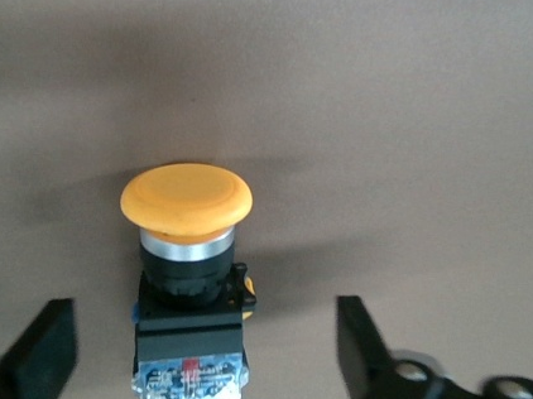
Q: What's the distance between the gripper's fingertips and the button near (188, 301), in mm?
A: 23
